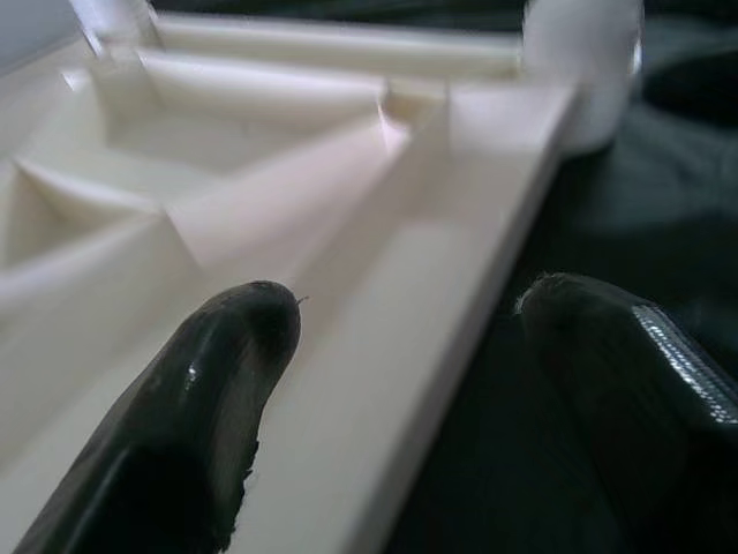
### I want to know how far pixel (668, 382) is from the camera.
It's roughly 2.5 inches from the lens.

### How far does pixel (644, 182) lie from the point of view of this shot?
Maybe 11.4 inches.

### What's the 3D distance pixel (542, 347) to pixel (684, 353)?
Roughly 1.2 inches in a straight line.

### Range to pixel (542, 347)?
I'd say 3.7 inches.

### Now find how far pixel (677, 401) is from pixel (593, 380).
Straight line: 0.7 inches.

